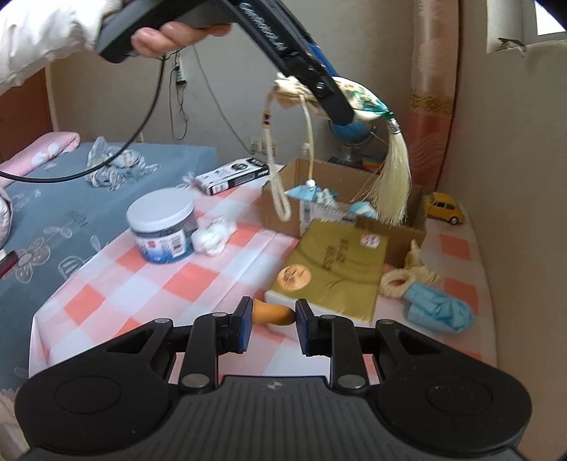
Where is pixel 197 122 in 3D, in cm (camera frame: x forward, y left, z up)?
(154.0, 50.5, 78.1)

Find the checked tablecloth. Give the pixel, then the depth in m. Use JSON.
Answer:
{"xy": [149, 284], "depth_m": 0.313}

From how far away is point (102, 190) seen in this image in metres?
0.72

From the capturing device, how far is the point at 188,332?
0.295 ft

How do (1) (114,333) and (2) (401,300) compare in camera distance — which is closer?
(1) (114,333)

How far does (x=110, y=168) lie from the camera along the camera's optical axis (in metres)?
0.80

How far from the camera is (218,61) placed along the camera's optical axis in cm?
123.6

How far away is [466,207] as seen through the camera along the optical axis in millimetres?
470

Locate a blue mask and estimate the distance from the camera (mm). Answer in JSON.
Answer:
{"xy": [439, 312], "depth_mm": 233}

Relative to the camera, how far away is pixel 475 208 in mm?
416

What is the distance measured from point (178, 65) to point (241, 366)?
1.74 metres

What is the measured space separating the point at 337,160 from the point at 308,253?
993 millimetres

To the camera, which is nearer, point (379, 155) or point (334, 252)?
point (334, 252)

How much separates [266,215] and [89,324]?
0.939ft

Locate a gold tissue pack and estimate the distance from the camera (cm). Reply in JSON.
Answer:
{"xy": [333, 270], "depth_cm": 24.3}

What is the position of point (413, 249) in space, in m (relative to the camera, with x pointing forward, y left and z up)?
(0.274, -0.158, -0.007)

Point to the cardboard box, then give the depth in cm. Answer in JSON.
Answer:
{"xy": [340, 193], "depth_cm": 44.5}

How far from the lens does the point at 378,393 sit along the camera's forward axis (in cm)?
4.9

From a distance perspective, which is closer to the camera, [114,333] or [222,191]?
[114,333]

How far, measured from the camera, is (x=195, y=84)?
1.38 metres

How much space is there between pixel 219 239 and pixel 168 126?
65.60 inches
